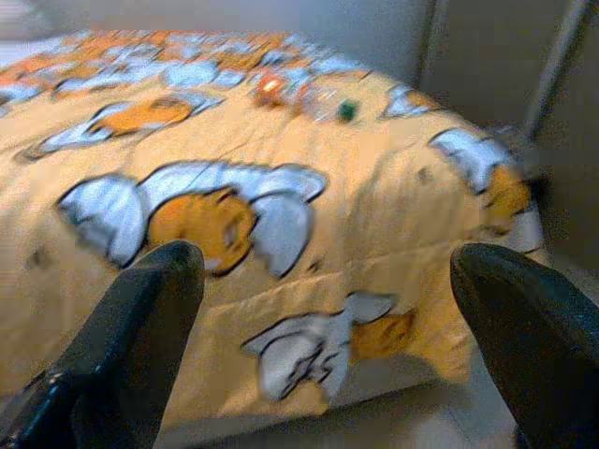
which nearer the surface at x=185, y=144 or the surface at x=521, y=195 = the surface at x=185, y=144
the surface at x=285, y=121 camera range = 24.1 in
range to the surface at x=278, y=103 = 25.8 in
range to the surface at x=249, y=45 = 48.1 in
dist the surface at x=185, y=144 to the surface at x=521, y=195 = 22.0 in
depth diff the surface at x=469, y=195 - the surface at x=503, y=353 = 19.7 in
